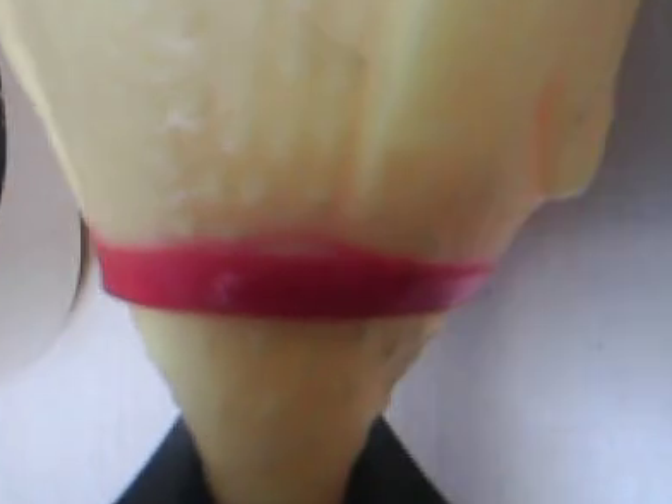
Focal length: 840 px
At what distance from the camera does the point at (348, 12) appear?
around 7.3 centimetres
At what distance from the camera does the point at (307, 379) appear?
around 8.5 centimetres
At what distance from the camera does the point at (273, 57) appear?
around 7.4 centimetres
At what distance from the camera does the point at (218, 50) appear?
around 7.4 centimetres
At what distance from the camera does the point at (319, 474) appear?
around 9.0 centimetres
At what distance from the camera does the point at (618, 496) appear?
around 14.3 centimetres
